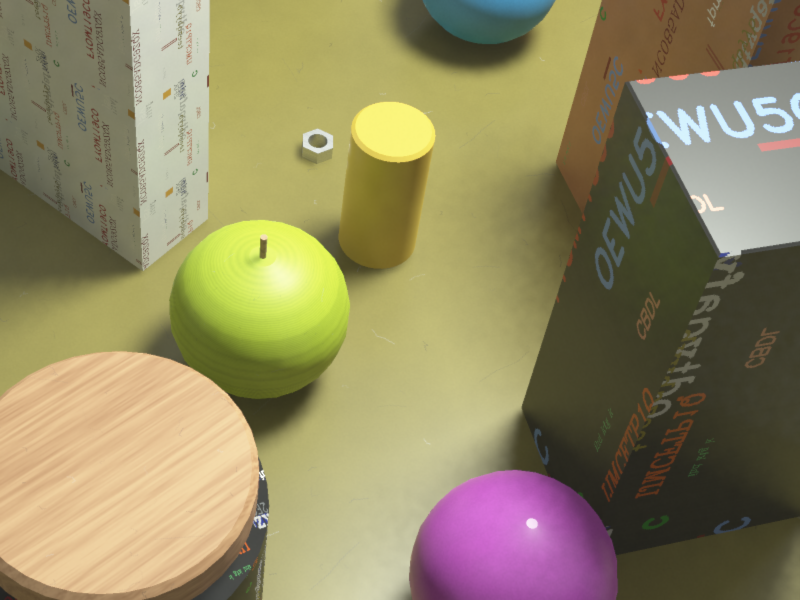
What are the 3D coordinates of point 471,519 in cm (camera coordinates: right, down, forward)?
(2.2, 6.7, 43.1)

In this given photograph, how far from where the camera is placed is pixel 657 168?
391 millimetres

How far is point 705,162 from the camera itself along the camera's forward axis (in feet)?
1.264

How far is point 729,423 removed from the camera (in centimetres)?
44.2

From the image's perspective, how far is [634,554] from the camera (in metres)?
0.500

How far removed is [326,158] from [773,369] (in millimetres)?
244

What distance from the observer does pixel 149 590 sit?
1.158 feet

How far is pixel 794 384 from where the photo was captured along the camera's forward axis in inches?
17.05

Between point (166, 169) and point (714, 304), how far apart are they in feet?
0.752

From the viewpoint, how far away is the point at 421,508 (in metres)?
0.502

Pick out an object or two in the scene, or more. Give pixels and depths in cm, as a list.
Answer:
- cylinder (385, 184): 52.8 cm

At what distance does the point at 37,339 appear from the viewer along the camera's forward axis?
529 millimetres

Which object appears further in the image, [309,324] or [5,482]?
[309,324]

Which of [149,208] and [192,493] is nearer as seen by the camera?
[192,493]

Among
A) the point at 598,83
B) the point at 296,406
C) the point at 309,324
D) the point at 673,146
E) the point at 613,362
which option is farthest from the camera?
the point at 598,83

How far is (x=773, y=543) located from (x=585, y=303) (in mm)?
127

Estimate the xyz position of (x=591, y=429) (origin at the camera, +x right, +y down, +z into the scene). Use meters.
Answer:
(0.064, 0.043, 0.468)

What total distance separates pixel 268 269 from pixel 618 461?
13.6 centimetres
